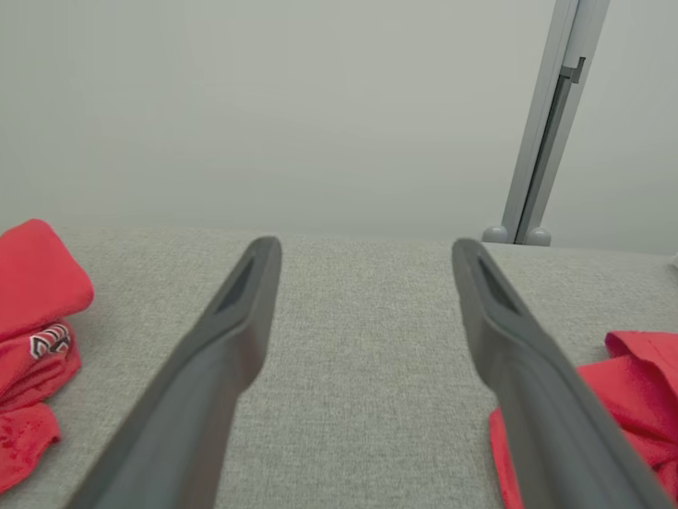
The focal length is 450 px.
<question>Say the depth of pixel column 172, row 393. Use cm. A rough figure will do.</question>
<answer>7 centimeters</answer>
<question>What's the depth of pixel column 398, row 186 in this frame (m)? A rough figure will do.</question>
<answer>0.67 meters</answer>
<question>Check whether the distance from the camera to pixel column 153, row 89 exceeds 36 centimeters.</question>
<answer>yes</answer>
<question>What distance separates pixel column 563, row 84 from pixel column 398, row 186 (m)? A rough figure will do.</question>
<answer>0.27 meters</answer>
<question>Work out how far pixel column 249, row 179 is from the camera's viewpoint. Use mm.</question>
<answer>678 millimeters</answer>
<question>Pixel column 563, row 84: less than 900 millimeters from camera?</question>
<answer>yes</answer>
